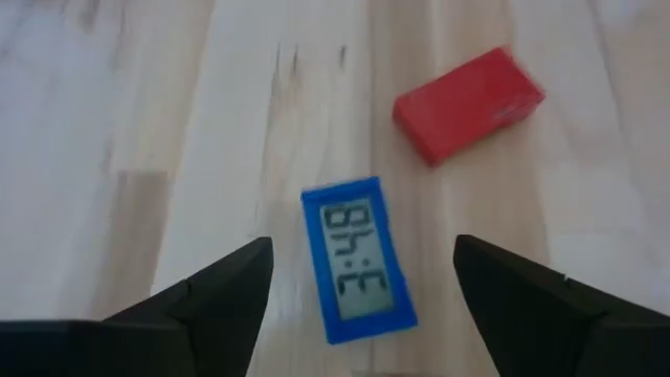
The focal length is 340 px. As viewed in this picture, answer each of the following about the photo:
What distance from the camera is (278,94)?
0.605 ft

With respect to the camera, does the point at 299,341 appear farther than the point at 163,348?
Yes

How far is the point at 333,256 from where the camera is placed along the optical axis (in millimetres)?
139

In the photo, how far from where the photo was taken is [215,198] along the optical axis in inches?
6.54

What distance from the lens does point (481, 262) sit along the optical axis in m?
0.090

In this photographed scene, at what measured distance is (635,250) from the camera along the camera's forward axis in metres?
0.145

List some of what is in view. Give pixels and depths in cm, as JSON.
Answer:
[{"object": "red block", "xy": [468, 103], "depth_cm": 15.6}, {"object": "blue digital clock", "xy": [356, 258], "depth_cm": 13.9}]

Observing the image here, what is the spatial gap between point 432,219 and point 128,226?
0.479 feet

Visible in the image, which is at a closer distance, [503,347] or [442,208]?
[503,347]

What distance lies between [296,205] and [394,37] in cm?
11.3

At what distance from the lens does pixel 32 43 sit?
21.0cm

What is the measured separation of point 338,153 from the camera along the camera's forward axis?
0.170 meters

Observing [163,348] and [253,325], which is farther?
[253,325]

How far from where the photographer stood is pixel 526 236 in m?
0.150

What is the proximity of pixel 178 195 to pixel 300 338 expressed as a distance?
0.300ft

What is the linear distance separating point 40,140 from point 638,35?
1.092 ft

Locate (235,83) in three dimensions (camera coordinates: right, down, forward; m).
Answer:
(-0.057, -0.061, 0.189)

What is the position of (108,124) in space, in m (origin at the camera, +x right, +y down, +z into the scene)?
(-0.127, -0.038, 0.186)
